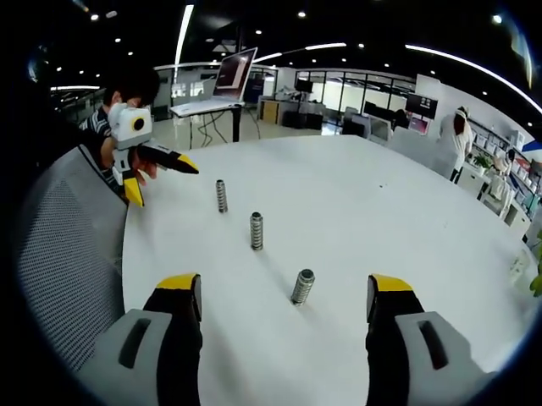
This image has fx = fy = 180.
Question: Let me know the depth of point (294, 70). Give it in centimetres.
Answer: About 503.6 cm.

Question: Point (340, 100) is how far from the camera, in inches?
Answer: About 186.0 in.

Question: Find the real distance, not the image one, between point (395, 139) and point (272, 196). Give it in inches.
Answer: About 41.2 in.

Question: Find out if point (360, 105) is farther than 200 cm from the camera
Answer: Yep.

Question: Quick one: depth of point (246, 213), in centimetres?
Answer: About 30.3 cm.

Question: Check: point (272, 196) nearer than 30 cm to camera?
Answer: Nope.

